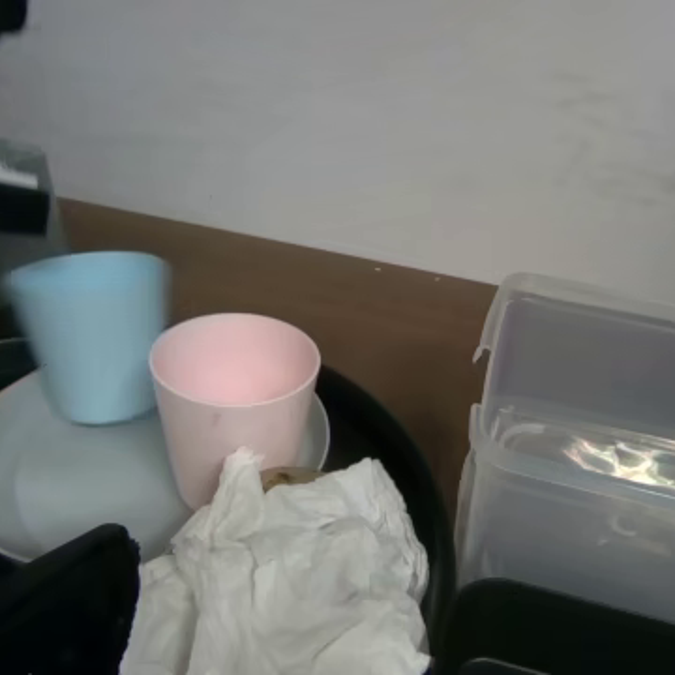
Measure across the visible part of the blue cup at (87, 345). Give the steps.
True size ≈ 9.7 cm
Edges: (87, 254), (87, 422)
Apparent size = 422 − 254 = 168 px
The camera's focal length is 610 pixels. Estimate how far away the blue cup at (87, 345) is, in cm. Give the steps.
Depth = focal length × true size / apparent size = 610 × 9.7 / 168 = 35.2 cm
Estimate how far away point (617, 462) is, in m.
0.395
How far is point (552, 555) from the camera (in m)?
0.247
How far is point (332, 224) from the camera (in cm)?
63.2
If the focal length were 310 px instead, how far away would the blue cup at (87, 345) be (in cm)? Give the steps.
Depth = focal length × true size / apparent size = 310 × 9.7 / 168 = 17.9 cm
